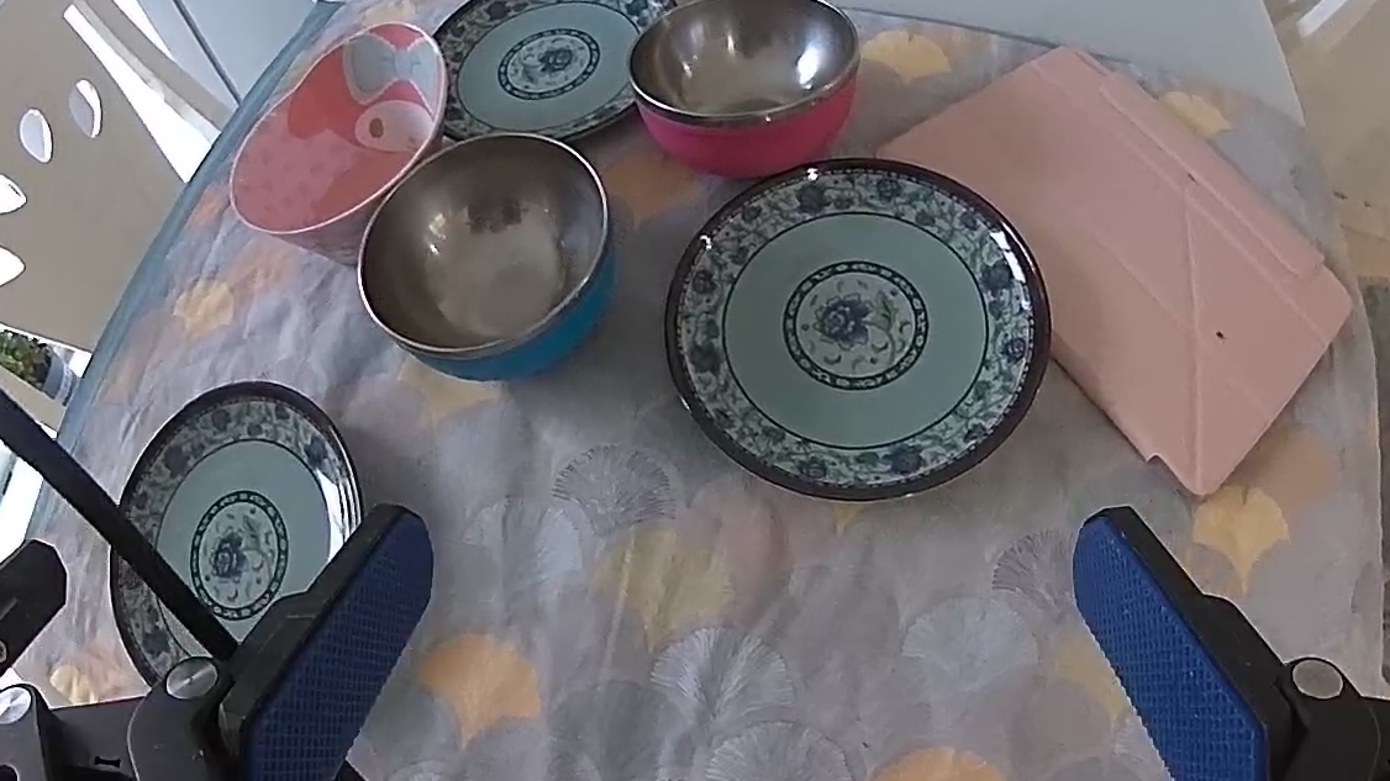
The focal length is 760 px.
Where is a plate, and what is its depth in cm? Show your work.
Pixel: (857, 316)
Opposite edges: (679, 390), (1037, 270)
Apparent size = sqrt((1037 - 679)^2 + (390 - 270)^2) = 378 px
True size: about 17.5 cm
Distance = focal length * true size / apparent size = 760 * 17.5 / 378 = 35.2 cm
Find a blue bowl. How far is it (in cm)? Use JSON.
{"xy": [486, 260], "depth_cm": 35.3}
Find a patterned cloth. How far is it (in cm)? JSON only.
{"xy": [830, 761], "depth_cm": 25.6}
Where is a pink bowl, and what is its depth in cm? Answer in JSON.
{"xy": [328, 149], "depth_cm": 41.3}
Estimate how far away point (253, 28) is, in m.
1.01
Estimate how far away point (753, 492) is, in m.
0.32
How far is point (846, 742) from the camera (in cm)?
26.0
